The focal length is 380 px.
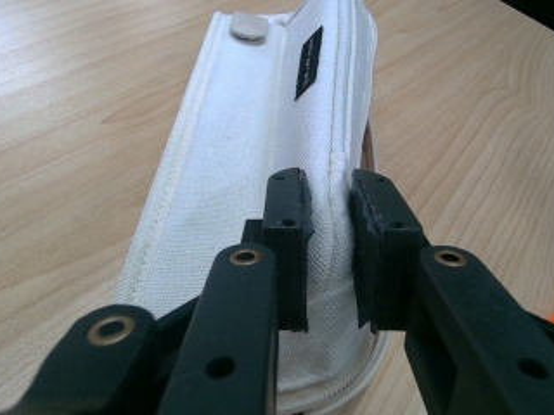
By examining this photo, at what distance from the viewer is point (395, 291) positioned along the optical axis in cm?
8.4

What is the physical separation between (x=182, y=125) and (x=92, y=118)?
0.165ft

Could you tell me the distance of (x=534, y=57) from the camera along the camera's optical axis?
0.375 meters

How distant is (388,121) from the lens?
26.6 centimetres

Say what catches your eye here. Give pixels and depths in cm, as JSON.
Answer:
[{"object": "white cloth", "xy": [231, 173], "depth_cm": 20.0}]

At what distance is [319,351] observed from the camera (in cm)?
10.5

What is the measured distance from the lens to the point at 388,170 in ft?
0.782

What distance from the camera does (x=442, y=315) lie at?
6.3cm

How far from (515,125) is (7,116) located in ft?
1.154

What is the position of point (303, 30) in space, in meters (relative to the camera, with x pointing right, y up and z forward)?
(0.015, 0.096, 0.202)

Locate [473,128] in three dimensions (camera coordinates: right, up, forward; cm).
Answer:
(15.3, 6.2, 28.2)

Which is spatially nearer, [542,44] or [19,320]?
[19,320]

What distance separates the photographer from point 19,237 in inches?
6.80

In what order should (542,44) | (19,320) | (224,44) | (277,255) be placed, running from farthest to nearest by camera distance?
1. (542,44)
2. (224,44)
3. (19,320)
4. (277,255)

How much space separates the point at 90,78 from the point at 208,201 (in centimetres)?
11.8

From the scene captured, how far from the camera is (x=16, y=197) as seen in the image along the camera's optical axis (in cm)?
18.3

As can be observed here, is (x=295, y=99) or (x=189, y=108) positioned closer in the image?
(x=295, y=99)

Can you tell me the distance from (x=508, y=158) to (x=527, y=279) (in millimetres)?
104
